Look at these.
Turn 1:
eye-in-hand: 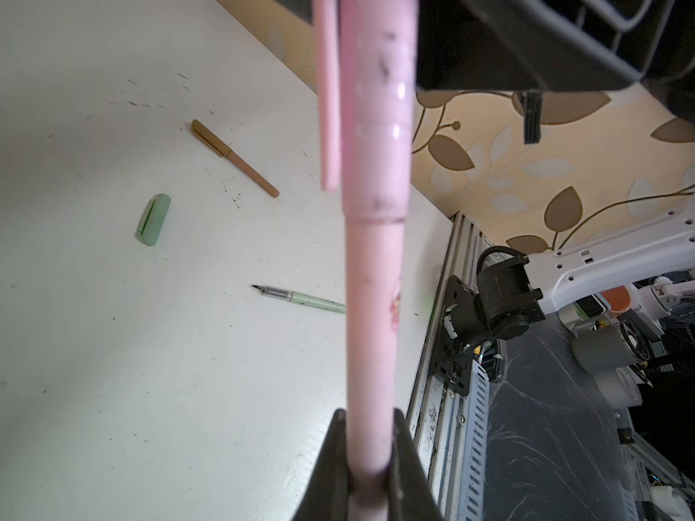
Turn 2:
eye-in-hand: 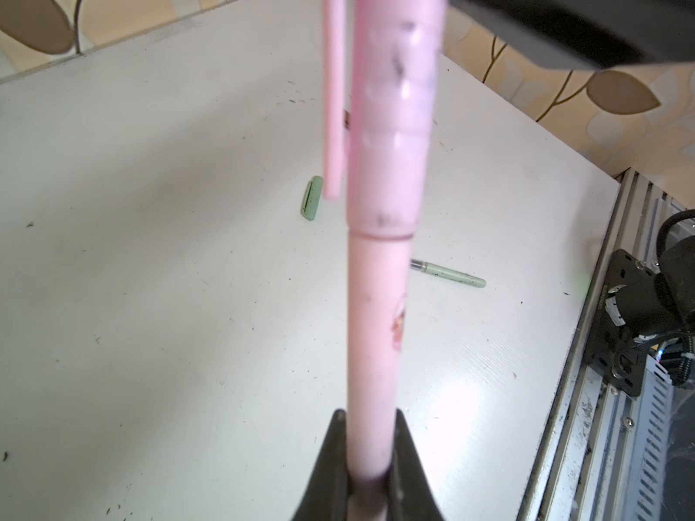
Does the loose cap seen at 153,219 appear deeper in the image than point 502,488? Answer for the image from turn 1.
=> No
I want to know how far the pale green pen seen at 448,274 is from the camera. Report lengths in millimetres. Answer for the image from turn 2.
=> It's roughly 349 mm from the lens.
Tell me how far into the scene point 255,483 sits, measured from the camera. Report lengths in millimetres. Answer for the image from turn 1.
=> Looks like 257 mm.
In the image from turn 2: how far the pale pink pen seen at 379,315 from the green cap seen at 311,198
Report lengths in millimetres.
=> Somewhere around 314 mm.
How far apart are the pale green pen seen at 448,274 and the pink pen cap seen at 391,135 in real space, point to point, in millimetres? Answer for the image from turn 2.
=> Around 326 mm, point to point.
